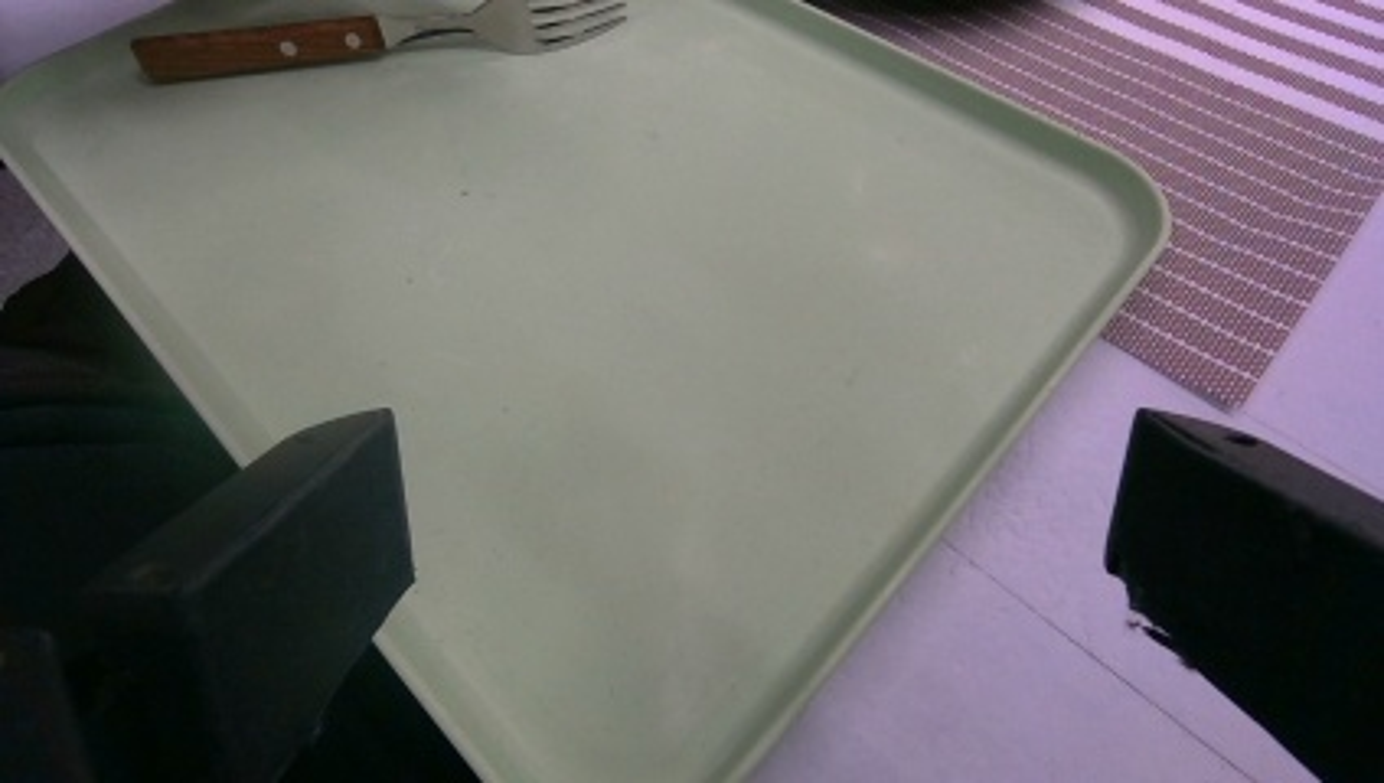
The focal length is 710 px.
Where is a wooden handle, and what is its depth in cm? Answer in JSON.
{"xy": [217, 53], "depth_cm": 29.2}
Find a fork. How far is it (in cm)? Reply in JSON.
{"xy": [377, 37], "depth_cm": 30.0}
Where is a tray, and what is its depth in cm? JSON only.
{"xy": [713, 272], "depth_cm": 23.2}
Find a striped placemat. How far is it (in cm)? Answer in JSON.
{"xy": [1228, 89], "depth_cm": 27.8}
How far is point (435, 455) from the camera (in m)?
0.201
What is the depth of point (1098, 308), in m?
0.214
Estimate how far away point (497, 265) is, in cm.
23.7
